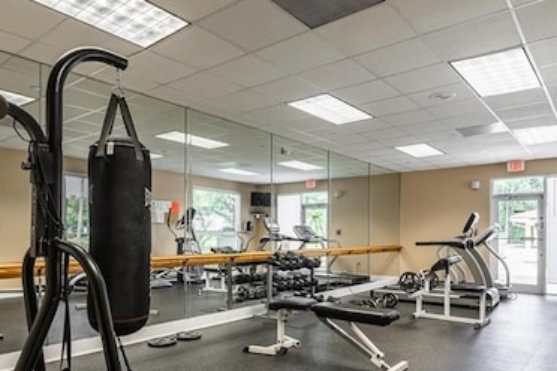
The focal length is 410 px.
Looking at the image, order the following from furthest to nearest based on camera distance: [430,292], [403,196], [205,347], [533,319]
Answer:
[403,196], [430,292], [533,319], [205,347]

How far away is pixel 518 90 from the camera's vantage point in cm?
503

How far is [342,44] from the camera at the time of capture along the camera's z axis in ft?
12.8

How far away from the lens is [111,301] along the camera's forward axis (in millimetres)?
2263

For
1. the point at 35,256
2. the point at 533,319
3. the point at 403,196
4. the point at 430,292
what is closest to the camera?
the point at 35,256

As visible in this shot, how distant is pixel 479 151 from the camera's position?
8320mm

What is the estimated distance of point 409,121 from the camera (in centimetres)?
634

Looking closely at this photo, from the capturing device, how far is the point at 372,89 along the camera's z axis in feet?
16.5

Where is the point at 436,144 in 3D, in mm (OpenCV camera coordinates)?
(2886, -710, 7736)

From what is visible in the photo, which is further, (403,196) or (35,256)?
(403,196)

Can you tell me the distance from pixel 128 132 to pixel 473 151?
7.60 meters

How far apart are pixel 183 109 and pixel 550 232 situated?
8.02 meters

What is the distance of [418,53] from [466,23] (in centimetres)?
59

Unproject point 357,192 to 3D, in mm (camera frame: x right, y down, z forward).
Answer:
(2023, 225, 10731)

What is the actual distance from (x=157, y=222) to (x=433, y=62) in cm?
525

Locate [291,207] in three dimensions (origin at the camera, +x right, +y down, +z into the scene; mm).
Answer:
(348, 655, 11503)

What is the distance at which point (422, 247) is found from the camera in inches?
405

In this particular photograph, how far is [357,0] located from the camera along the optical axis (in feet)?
10.6

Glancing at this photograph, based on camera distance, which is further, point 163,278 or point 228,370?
point 163,278

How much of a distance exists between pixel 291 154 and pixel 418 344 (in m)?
4.86

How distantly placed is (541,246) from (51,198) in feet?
30.9

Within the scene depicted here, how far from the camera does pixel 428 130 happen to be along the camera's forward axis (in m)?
6.81

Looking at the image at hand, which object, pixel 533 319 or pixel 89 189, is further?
pixel 533 319
